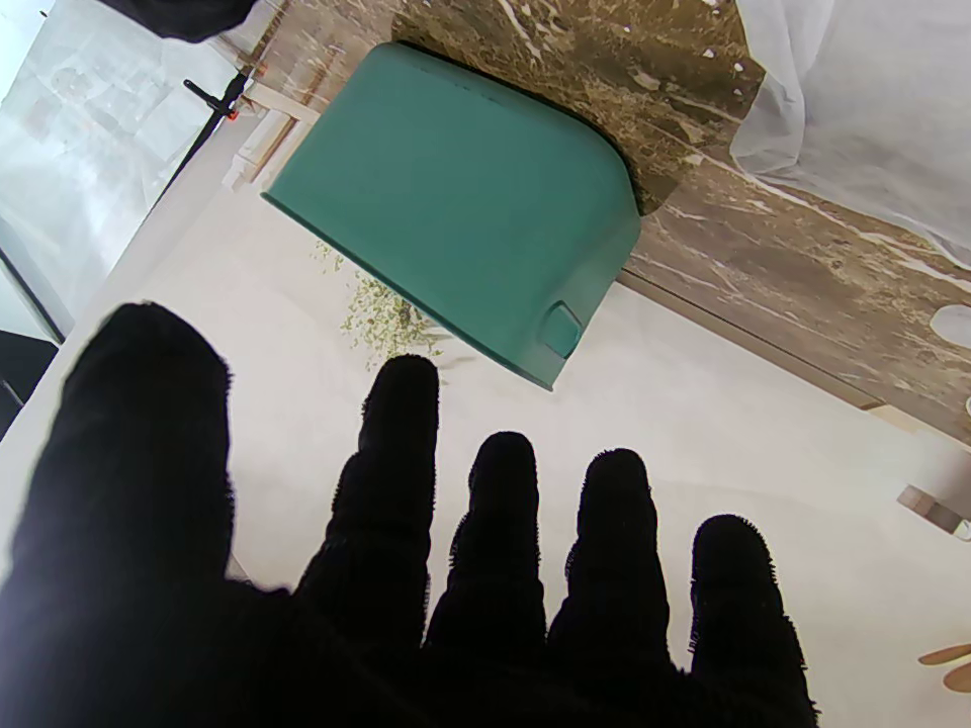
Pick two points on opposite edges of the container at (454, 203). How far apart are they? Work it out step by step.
Real span: about 14.4 cm
Edges: (402, 297), (542, 101)
Span in the image = sqrt((542 - 402)^2 + (297 - 101)^2) = 241 px
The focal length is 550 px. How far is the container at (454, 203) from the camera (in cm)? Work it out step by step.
Distance from the camera = focal length * real span / span in the image = 550 * 14.4 / 241 = 32.9 cm
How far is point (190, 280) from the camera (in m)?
1.032
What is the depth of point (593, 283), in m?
0.387
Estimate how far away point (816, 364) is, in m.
0.491
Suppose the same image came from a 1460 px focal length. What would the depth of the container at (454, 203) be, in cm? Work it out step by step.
Distance from the camera = focal length * real span / span in the image = 1460 * 14.4 / 241 = 87.2 cm
